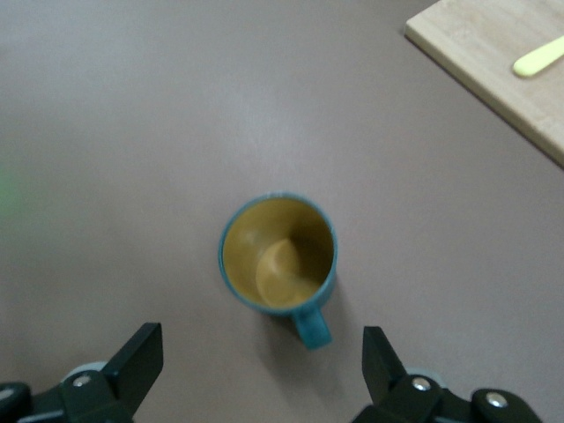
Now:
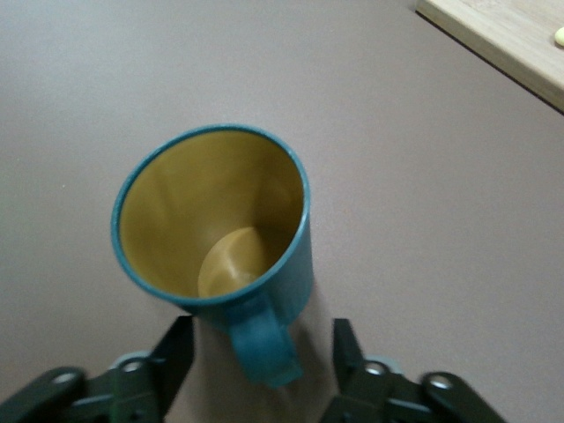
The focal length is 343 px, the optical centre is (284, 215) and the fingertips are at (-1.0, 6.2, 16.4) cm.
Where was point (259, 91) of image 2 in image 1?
[280, 120]
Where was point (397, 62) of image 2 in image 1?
[390, 88]
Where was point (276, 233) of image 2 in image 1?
[307, 242]
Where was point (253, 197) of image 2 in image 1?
[289, 225]
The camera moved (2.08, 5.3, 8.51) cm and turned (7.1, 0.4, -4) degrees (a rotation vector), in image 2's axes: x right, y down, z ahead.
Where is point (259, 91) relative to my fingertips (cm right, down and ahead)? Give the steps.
In image 1: (280, 120)
Lens distortion: small
With the camera's turn undone = (280, 120) rotated by (-7.1, -0.4, 4) degrees = (283, 164)
Shift in y = 164 - 91 = 73 px
Pixels from centre = 164 - 215 = -51 px
Depth = (focal length × move down - pixels from centre × move ahead) / shift = (343 × 5.3 - (-51) × 8.51) / 73 = (1817.9 - (-434.01)) / 73 = 2251.91 / 73 = 30.8 cm
Right of the camera = (x - centre x) × depth / focal length = (259 - 284) × 30.8 / 343 = -2.2 cm
Down from the camera = (y - centre y) × depth / focal length = (91 - 215) × 30.8 / 343 = -11.1 cm
Offset = (right, down, depth) - fingertips = (-2.2, -11.1, 30.8) - (-1.0, 6.2, 16.4) = (-1.2, -17.3, 14.4) cm
Would closing now pinch that exact spot? no
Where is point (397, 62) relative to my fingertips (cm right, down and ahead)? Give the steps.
In image 1: (390, 88)
Lens distortion: small
With the camera's turn undone = (390, 88) rotated by (-7.1, -0.4, 4) degrees = (391, 142)
Shift in y = 142 - 62 = 80 px
Pixels from centre = 142 - 215 = -73 px
Depth = (focal length × move down - pixels from centre × move ahead) / shift = (343 × 5.3 - (-73) × 8.51) / 80 = (1817.9 - (-621.23)) / 80 = 2439.13 / 80 = 30.5 cm
Right of the camera ≈ 10.1 cm
Down from the camera ≈ -13.8 cm
Offset = (right, down, depth) - fingertips = (10.1, -13.8, 30.5) - (-1.0, 6.2, 16.4) = (11.1, -20.0, 14.1) cm
Would closing now pinch that exact spot? no
